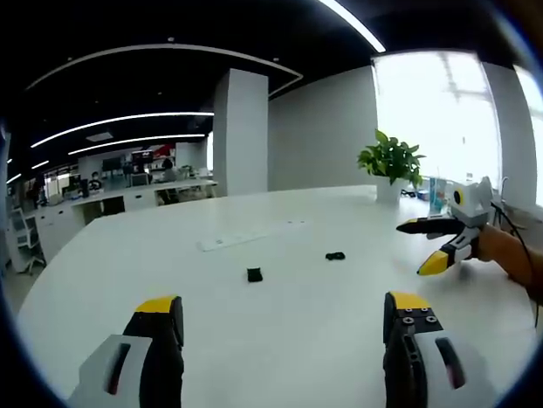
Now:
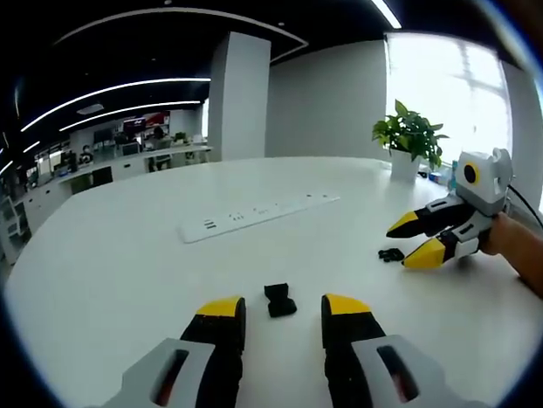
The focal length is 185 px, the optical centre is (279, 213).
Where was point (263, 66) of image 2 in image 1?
[262, 101]
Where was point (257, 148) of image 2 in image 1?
[260, 181]
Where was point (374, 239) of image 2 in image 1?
[328, 248]
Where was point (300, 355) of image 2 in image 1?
[262, 298]
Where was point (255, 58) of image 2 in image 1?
[254, 93]
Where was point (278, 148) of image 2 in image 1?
[280, 179]
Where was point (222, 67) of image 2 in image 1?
[224, 103]
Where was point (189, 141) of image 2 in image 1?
[196, 173]
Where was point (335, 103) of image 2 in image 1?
[331, 133]
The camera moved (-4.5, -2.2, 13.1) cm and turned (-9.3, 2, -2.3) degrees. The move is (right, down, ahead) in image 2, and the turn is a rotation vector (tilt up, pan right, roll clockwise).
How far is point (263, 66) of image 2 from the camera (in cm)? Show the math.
In image 1: (262, 101)
Lens distortion: too large to triangulate
Depth ≈ 201.6 cm
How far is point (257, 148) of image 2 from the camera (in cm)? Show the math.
In image 1: (260, 181)
Lens distortion: small
Without the rotation = (260, 181) rotated by (9.3, -2, 2.3) degrees = (254, 148)
Disparity in x = 254 − 257 = -3 px, too small to triangulate
Depth ≈ 253.2 cm
